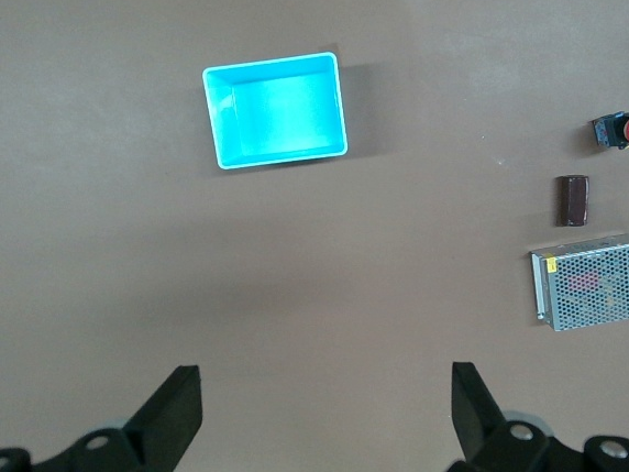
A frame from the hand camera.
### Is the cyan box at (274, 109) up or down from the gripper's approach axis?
up

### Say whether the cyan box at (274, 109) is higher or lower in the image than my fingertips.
higher

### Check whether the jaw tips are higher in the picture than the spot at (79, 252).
no

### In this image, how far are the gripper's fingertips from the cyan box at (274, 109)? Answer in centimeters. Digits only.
41.4

